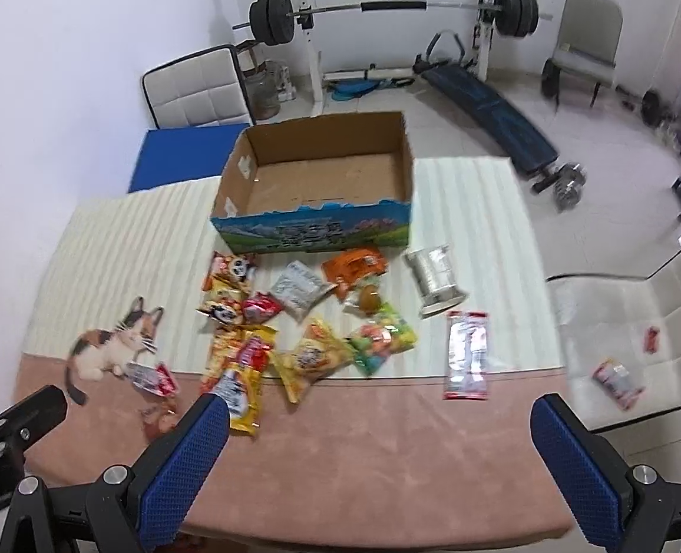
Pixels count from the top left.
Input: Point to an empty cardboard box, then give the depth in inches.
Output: (318,181), 28.0 inches
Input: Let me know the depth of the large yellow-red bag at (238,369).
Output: 19.9 inches
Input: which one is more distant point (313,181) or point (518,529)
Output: point (313,181)
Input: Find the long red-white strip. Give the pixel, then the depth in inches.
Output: (468,354), 19.7 inches
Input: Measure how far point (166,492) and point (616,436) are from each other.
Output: 54.1 inches
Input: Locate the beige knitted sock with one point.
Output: not found
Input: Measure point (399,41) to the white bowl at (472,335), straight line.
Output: white bowl not found
